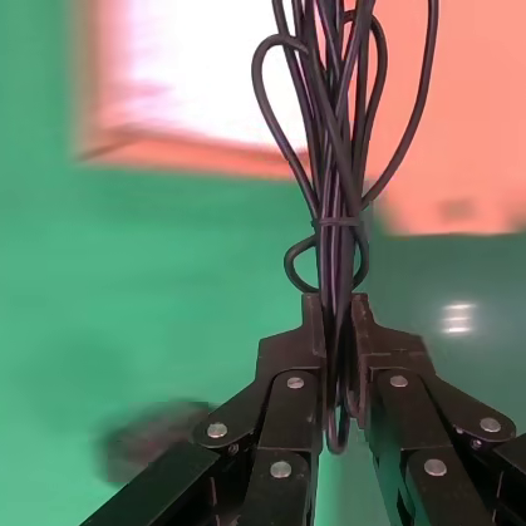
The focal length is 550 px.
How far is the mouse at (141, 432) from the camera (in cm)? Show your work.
True size ≈ 7.0 cm
Edge pixels: (97, 464), (187, 400)
Size in the image = √((187 - 97)² + (464 - 400)²) = 110 px
Depth = focal length · true size / size in the image = 550 · 7.0 / 110 = 35.0 cm
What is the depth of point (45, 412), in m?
0.319
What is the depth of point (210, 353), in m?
0.389
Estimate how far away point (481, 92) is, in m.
0.444
